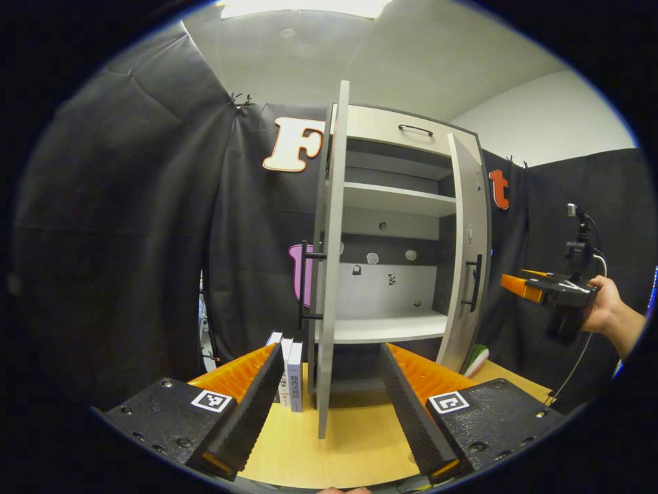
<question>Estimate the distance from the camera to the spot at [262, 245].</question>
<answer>Approximately 0.827 meters.</answer>
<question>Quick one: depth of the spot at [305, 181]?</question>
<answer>Around 0.836 meters.</answer>
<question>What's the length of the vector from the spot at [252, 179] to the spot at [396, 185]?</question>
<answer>Close to 0.575 meters.</answer>
